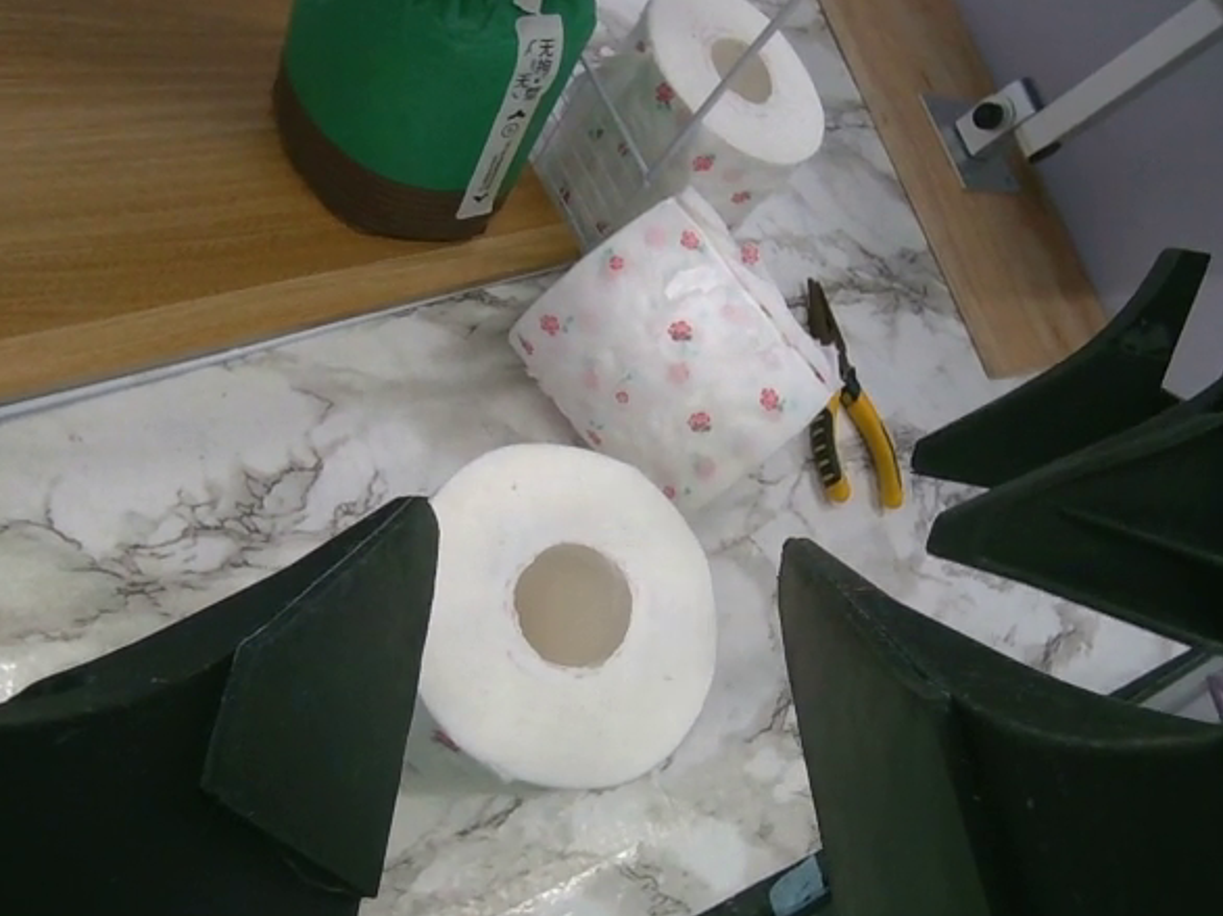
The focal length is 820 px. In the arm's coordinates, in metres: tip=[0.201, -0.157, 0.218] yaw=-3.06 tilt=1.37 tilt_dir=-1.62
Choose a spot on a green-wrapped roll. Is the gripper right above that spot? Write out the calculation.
Green-wrapped roll: at (428, 55)
Spot straight below the gripper: (325, 711)
Offset right in the picture ≈ -0.027 m, ignoring height (the point only appears right of the landing spot because of the viewpoint)
Offset up in the picture ≈ 0.212 m
Picture right, in the arm's axes = (cos(yaw), sin(yaw)) = (cos(-3.06), sin(-3.06)) = (-0.997, -0.082)
Picture up, in the arm's axes = (-sin(yaw), cos(yaw)) = (0.082, -0.997)
Move = offset right · picture right + offset up · picture up = -0.027 · (-0.997, -0.082) + 0.212 · (0.082, -0.997) = (0.044, -0.209) m
New position = tip + move = (0.201, -0.157) + (0.044, -0.209) = (0.245, -0.366) m
Distance to move = √(0.044² + (-0.209)²) = 0.214 m
Lined up (within 0.02 m)? 0.214 ≥ 0.02, so no
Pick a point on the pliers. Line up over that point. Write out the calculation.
Pliers: at (892, 497)
Spot straight below the gripper: (325, 711)
Offset right in the picture ≈ 0.316 m
Offset up in the picture ≈ 0.153 m
Picture right, in the arm's axes = (cos(yaw), sin(yaw)) = (cos(-3.06), sin(-3.06)) = (-0.997, -0.082)
Picture up, in the arm's axes = (-sin(yaw), cos(yaw)) = (0.082, -0.997)
Move = offset right · picture right + offset up · picture up = 0.316 · (-0.997, -0.082) + 0.153 · (0.082, -0.997) = (-0.303, -0.178) m
New position = tip + move = (0.201, -0.157) + (-0.303, -0.178) = (-0.102, -0.335) m
Distance to move = √((-0.303)² + (-0.178)²) = 0.351 m
Lined up to begin with (within 0.02 m)? 0.351 ≥ 0.02, so no
